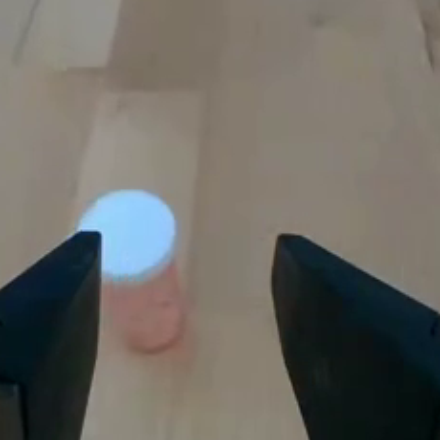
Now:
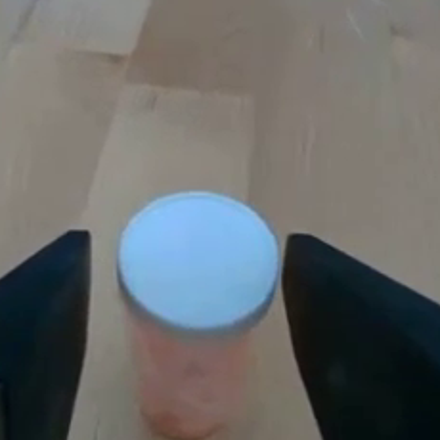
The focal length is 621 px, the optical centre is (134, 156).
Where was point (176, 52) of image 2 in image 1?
[141, 60]
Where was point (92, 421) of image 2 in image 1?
hidden
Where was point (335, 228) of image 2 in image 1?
[262, 192]
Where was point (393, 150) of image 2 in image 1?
[309, 125]
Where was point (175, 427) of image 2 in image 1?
[142, 342]
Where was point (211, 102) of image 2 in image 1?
[169, 100]
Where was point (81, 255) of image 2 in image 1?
on the gripper
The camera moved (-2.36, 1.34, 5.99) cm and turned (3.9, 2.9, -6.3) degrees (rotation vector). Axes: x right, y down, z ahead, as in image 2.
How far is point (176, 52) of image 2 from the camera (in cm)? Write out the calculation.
In image 1: (141, 60)
Lens distortion: small
Corrected for the turn = (141, 60) rotated by (-3.9, -2.9, 6.3) degrees = (118, 102)
Shift in x = 118 - 176 = -58 px
Pixels from centre = 118 - 134 = -16 px
Depth = (focal length * move right - pixels from centre * move ahead) / shift = (621 * (-2.36) - (-16) * 5.99) / (-58) = (-1465.56 - (-95.84)) / (-58) = -1369.72 / (-58) = 23.6 cm
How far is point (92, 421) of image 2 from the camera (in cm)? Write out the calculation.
In image 1: hidden, so can't triangulate
Depth: about 14.4 cm
